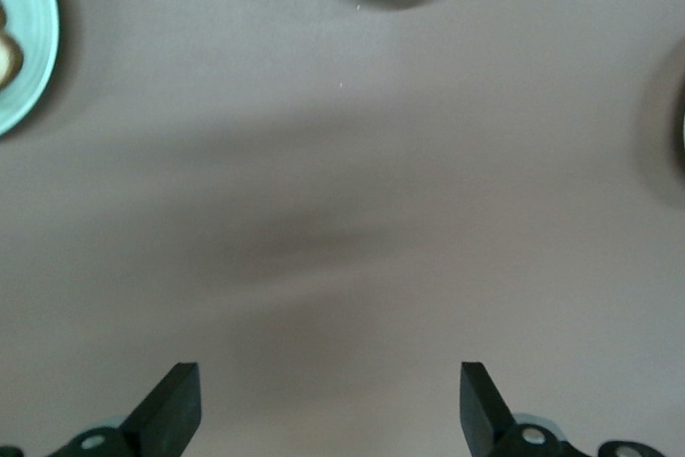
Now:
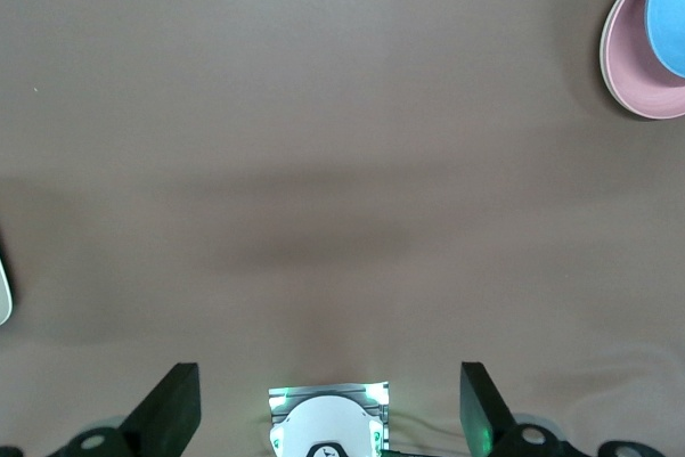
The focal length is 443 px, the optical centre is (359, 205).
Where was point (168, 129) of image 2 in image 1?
[105, 328]
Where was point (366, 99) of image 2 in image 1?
[384, 241]
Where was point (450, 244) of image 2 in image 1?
[507, 390]
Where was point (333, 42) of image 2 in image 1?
[330, 175]
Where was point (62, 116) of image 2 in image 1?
out of view
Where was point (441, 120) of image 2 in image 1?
[485, 248]
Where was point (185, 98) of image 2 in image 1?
[124, 284]
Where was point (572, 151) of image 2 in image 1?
[649, 254]
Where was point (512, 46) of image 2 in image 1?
[570, 141]
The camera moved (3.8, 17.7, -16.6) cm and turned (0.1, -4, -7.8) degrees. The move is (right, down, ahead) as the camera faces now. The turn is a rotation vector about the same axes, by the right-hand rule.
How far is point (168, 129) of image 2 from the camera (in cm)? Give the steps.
In image 1: (105, 328)
Lens distortion: small
Corrected for the turn = (105, 328) rotated by (-0.1, 4, 7.8) degrees = (131, 292)
Parallax in y = 292 − 129 = 163 px
Pixels from centre = 292 − 205 = 87 px
Depth = (focal length × move down − pixels from centre × move ahead) / parallax = (443 × 17.7 − 87 × (-16.6)) / 163 = (7841.1 − (-1444.2)) / 163 = 9285.3 / 163 = 57.0 cm
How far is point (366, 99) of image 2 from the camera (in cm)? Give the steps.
In image 1: (384, 241)
Lens distortion: small
Corrected for the turn = (384, 241) rotated by (-0.1, 4, 7.8) degrees = (410, 247)
Parallax in y = 247 − 99 = 148 px
Pixels from centre = 247 − 205 = 42 px
Depth = (focal length × move down − pixels from centre × move ahead) / parallax = (443 × 17.7 − 42 × (-16.6)) / 148 = (7841.1 − (-697.2)) / 148 = 8538.3 / 148 = 57.7 cm
